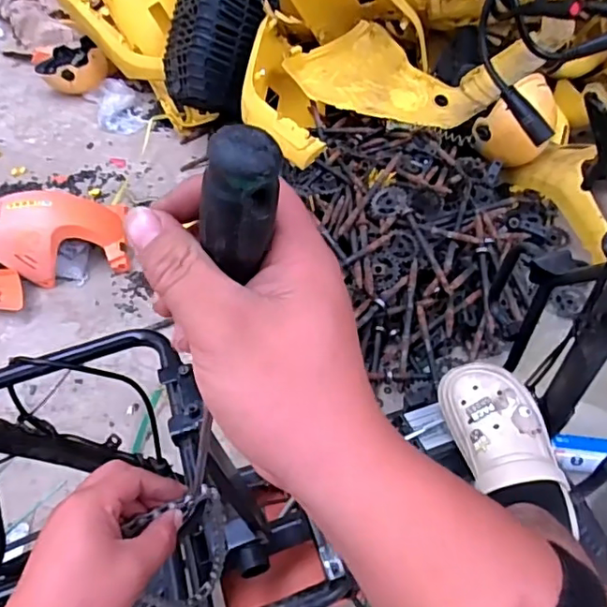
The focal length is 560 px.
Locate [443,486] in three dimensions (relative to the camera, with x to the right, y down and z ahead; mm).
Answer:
(52, 68, 207)

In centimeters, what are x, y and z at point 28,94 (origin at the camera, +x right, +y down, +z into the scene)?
(-119.9, -91.3, 242.4)

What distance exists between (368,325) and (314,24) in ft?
3.305

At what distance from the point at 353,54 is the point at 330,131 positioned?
10.76 inches

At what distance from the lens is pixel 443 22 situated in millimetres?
1874

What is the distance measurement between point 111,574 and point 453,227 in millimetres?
1174

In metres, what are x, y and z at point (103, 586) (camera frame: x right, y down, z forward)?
(-0.124, 0.175, 0.344)

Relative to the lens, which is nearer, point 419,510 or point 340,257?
point 419,510

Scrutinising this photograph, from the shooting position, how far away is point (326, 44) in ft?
5.753

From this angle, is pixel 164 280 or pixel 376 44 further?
pixel 376 44

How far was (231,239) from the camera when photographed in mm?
202

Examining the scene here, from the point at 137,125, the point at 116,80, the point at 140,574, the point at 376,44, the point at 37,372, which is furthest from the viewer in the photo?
the point at 116,80

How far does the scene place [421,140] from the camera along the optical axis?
1.595 meters

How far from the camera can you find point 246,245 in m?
0.203

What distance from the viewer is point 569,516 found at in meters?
0.718

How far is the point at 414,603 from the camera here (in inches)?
7.78

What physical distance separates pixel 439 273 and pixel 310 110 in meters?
0.711

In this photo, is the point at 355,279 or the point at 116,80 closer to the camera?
the point at 355,279

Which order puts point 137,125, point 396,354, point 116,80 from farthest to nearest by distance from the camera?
point 116,80 > point 137,125 > point 396,354

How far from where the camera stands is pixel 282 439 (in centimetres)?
19.8

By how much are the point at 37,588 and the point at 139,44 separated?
2.266 metres

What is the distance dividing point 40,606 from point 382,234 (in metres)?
1.139

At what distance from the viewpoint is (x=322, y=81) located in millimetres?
1698
